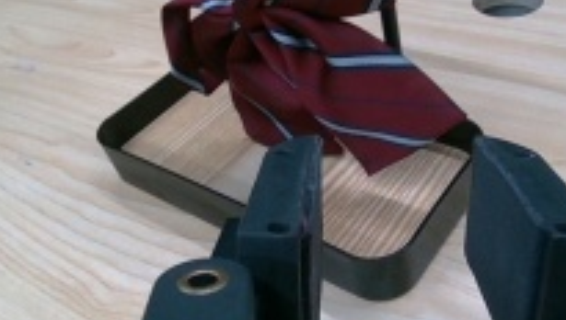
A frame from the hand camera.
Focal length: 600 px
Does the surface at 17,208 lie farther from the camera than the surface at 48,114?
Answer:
No.
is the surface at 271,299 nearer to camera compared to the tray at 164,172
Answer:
Yes.
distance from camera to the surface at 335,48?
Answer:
About 24.3 cm.
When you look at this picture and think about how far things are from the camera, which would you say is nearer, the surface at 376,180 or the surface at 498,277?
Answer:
The surface at 498,277.
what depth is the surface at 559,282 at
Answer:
About 7.2 cm.
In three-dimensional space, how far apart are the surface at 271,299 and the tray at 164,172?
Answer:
About 23.8 cm.
